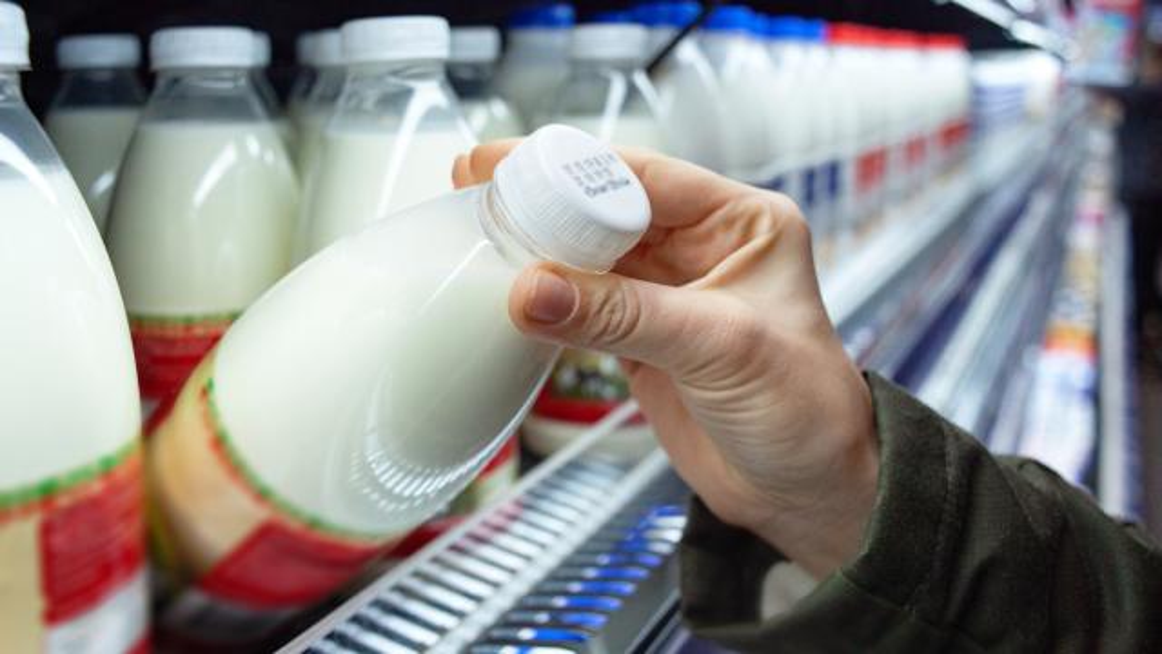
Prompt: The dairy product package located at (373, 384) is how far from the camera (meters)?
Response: 0.455

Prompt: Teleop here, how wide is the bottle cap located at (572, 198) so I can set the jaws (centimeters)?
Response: 4.1

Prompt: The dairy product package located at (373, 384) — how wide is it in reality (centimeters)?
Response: 7.6

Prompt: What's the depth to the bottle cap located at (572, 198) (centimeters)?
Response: 43.5

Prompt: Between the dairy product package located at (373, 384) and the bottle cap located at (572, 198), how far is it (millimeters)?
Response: 76

